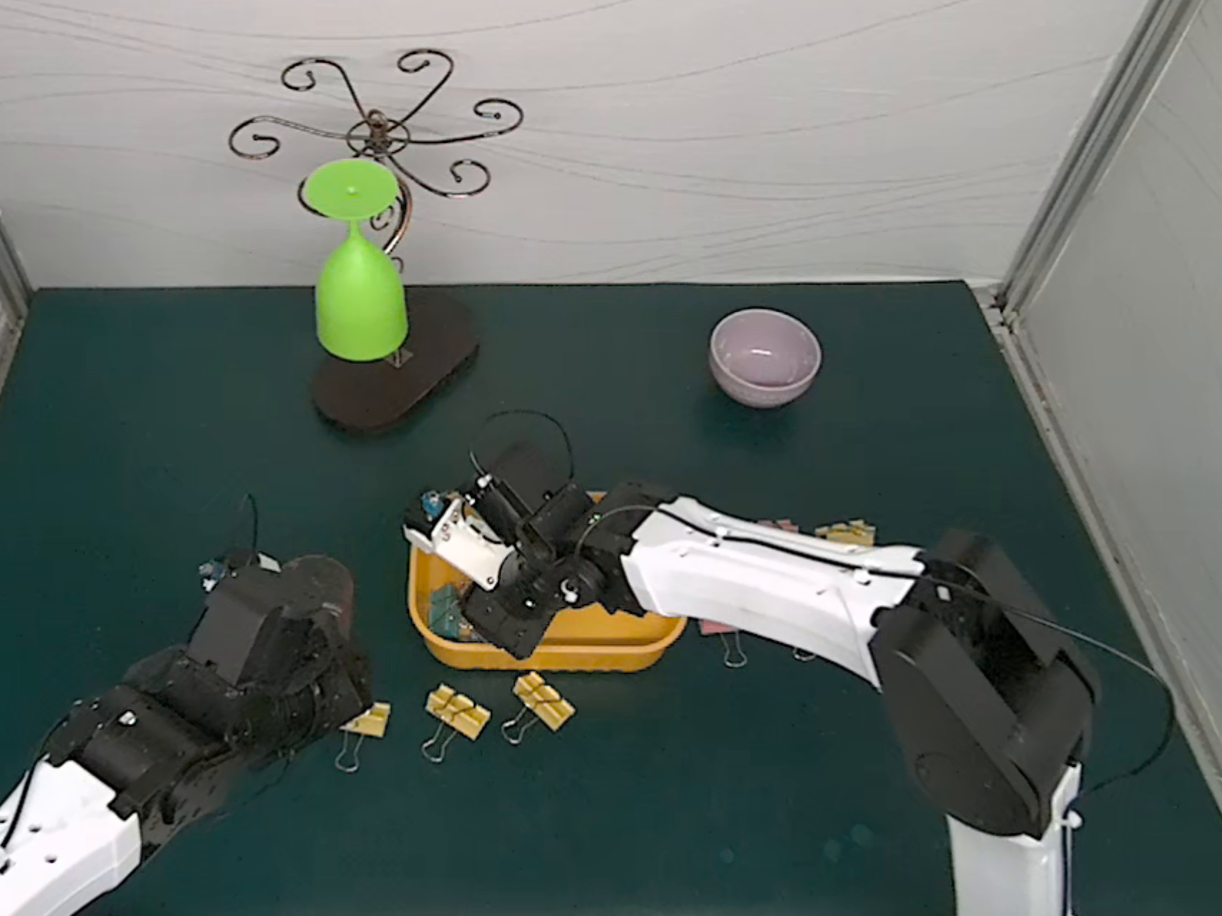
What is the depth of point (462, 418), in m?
1.168
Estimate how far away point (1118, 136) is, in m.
1.081
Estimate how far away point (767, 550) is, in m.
0.598
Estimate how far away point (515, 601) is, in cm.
79.8
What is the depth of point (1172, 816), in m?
0.863
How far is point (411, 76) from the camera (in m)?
0.976
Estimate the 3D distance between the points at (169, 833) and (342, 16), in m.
0.742
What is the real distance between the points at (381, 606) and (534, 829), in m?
0.223
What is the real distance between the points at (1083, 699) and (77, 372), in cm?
99.7
